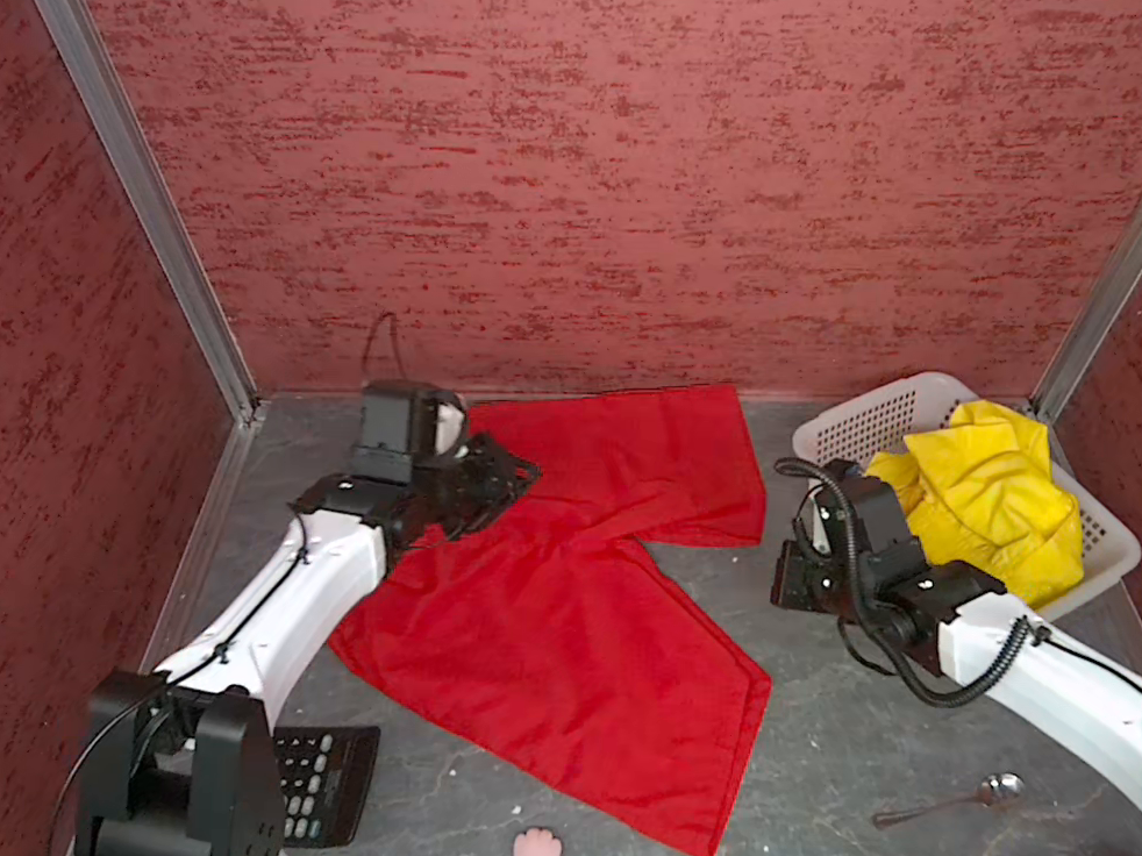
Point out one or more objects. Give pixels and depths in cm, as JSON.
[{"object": "pink cat-paw handled knife", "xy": [536, 853], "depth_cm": 81.3}, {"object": "metal spoon", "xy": [1006, 785], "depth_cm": 85.8}, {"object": "black calculator", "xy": [333, 763], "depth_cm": 86.3}]
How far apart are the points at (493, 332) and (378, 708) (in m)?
0.53
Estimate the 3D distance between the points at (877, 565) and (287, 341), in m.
0.89
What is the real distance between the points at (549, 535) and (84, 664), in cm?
52.9
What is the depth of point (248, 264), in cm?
109.9
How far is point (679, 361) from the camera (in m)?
1.22
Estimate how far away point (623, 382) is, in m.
1.26
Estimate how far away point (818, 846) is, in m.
0.84
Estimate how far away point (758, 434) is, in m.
1.22
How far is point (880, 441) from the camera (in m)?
1.15
